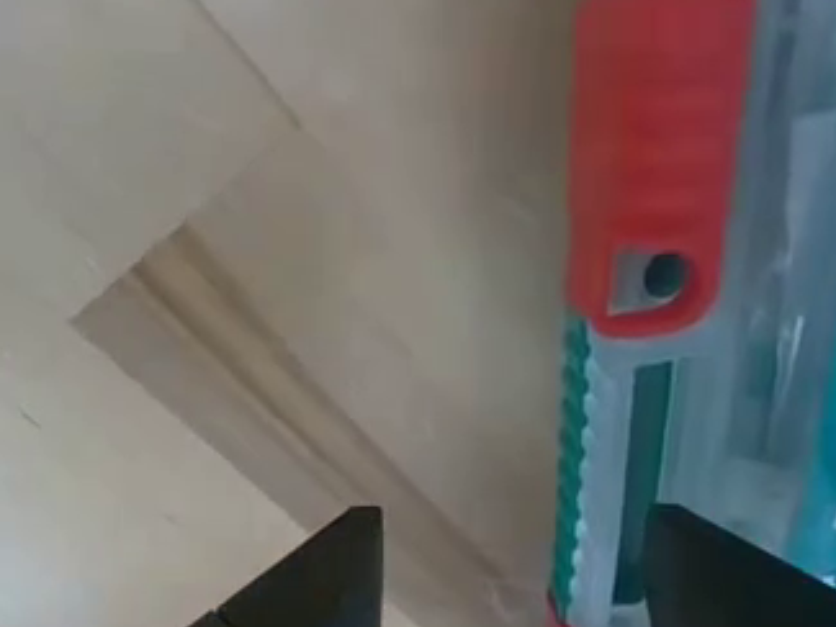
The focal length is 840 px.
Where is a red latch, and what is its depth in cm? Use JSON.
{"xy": [664, 24], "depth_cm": 7.7}
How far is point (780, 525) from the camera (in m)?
0.106
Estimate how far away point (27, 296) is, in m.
0.117
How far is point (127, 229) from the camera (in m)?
0.116
